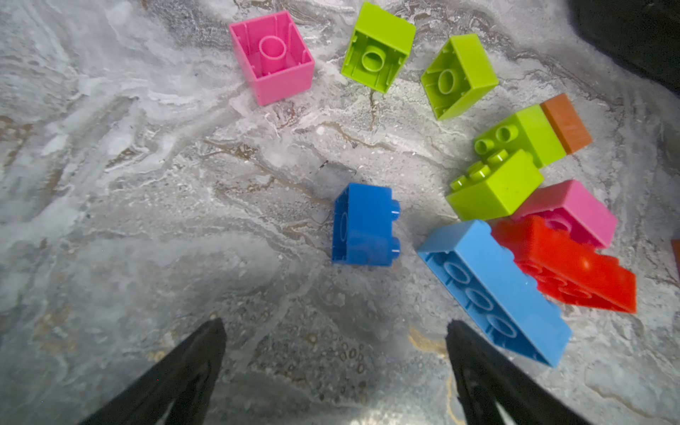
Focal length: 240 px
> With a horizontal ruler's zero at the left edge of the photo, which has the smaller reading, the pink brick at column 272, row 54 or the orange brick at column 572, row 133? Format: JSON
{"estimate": "the pink brick"}
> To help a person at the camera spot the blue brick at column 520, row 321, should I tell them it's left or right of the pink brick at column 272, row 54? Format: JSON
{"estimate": "right"}
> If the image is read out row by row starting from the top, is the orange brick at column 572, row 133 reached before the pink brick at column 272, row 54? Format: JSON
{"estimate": "no"}
